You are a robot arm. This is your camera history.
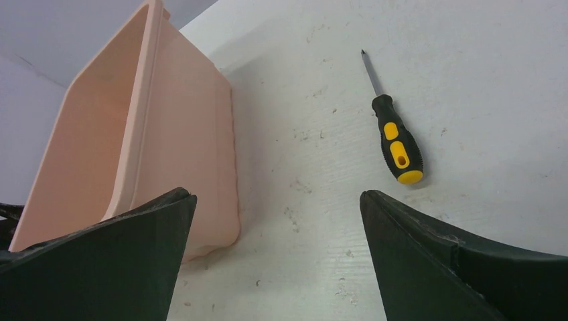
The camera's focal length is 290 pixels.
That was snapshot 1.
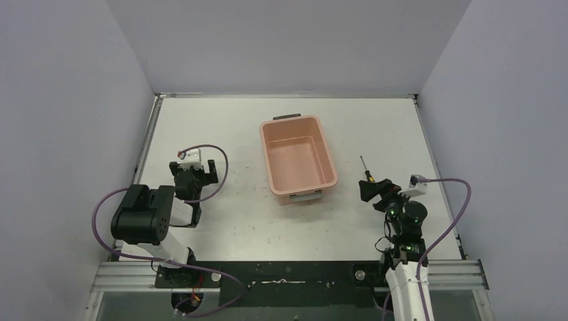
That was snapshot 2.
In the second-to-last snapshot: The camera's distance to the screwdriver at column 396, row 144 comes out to 8.4 in.
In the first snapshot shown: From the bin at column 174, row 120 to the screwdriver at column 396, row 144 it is 7.6 in.
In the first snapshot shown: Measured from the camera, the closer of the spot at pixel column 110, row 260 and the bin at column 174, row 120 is the spot at pixel column 110, row 260.
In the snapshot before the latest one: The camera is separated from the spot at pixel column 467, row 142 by 8.1 in.
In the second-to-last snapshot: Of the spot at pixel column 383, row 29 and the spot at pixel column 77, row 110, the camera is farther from the spot at pixel column 77, row 110.
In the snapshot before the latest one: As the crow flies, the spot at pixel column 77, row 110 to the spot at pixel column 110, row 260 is 16.2 in.
